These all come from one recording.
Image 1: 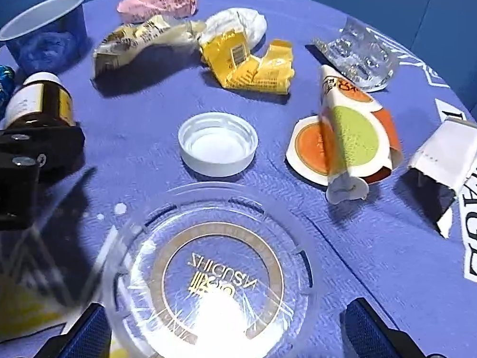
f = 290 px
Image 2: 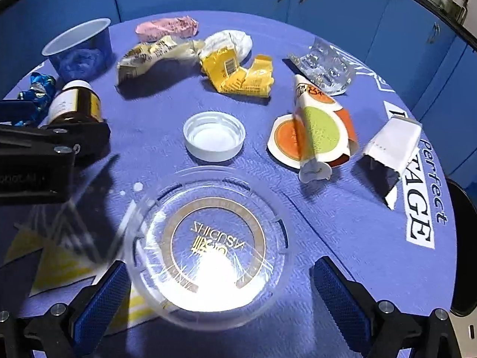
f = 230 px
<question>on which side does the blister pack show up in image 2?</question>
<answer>right</answer>
